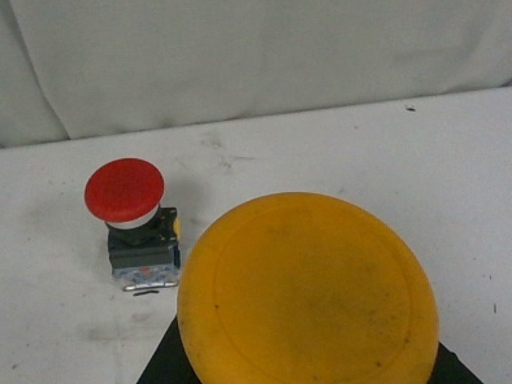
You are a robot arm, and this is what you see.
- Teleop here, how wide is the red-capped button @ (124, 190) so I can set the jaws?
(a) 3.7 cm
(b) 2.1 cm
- (a) 3.7 cm
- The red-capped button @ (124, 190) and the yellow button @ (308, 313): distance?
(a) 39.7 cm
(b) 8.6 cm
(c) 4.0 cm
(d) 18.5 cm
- (d) 18.5 cm
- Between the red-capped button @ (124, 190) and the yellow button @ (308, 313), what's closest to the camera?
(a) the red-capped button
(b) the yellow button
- (b) the yellow button
